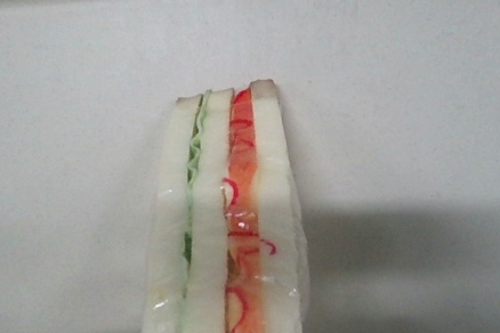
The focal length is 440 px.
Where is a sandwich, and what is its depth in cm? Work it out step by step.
Position in the image: (222, 282)
Edges: (146, 280), (308, 288)
Span in the image = √((308 − 146)² + (288 − 280)²) = 162 px
Physical span ≈ 5.0 cm
Depth = focal length × physical span ÷ span in the image = 440 × 5.0 ÷ 162 = 13.6 cm
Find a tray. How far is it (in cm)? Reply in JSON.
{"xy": [467, 111], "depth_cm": 19.6}
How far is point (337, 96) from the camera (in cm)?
19.9
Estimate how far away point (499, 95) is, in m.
0.194
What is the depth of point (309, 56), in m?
0.197
